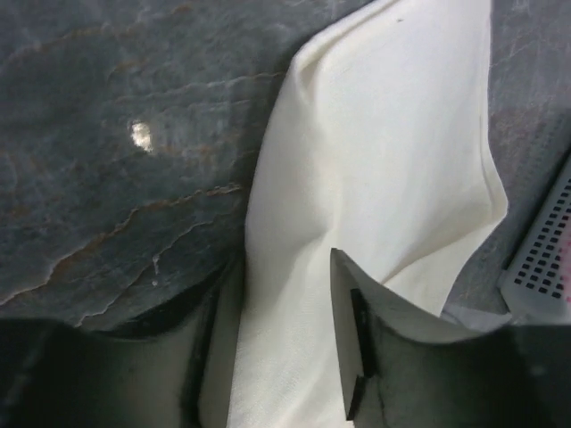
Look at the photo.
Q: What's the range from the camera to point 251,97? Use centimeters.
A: Maybe 13.1cm.
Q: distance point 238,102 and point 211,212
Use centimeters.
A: The distance is about 4.3cm.
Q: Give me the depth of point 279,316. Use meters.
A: Maybe 0.174m.
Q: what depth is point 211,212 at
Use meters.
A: Its depth is about 0.136m.
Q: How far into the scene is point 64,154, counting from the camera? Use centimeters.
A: The depth is 9.9cm.
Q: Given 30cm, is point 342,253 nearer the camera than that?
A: Yes.
